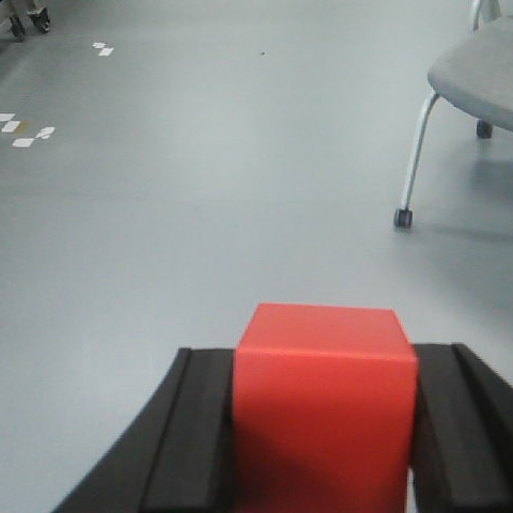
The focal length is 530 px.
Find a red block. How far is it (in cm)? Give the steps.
Pixel: (324, 378)
Edge pixels: (233, 408), (413, 408)
Span in the image = 413 - 233 = 180 px
Physical span ≈ 3.5 cm
Depth = focal length * physical span / span in the image = 530 * 3.5 / 180 = 10.3 cm
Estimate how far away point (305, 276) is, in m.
1.377
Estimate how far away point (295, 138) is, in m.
1.789
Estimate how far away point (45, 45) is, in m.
2.406
